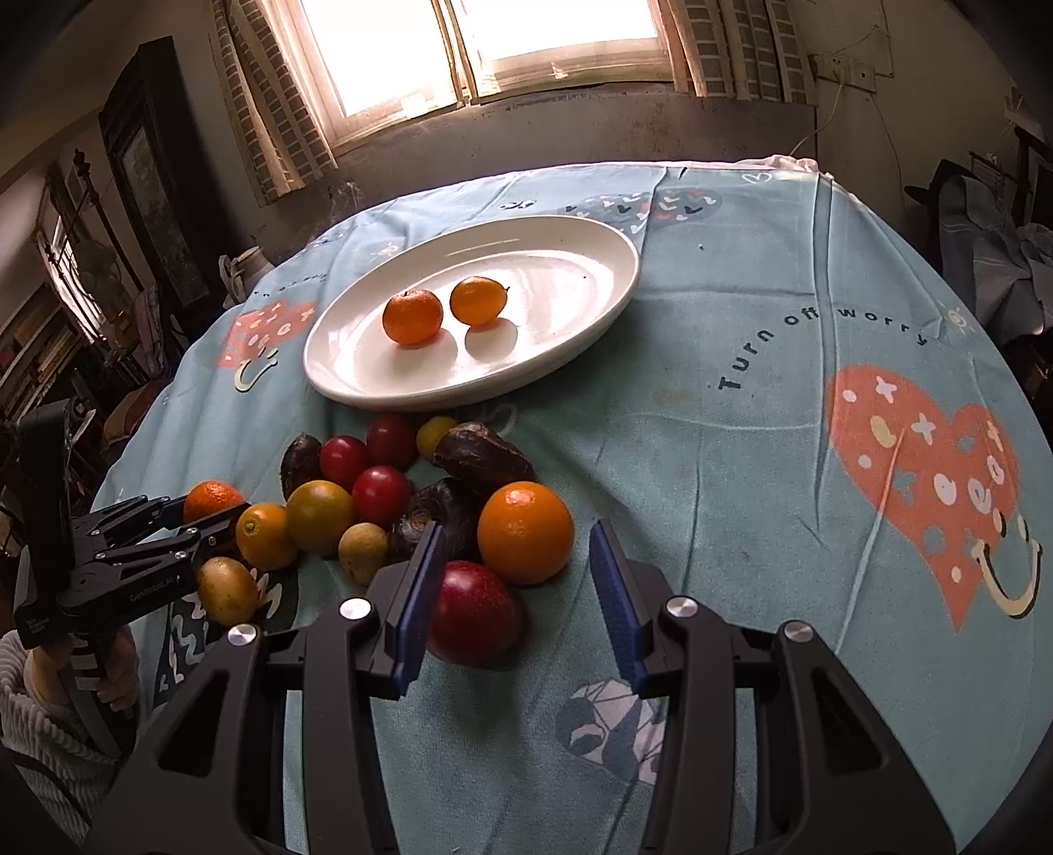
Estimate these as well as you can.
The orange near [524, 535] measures four centimetres across.
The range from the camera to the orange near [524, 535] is fourteen centimetres.
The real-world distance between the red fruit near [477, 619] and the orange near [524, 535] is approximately three centimetres.
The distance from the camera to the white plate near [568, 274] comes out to thirty centimetres.
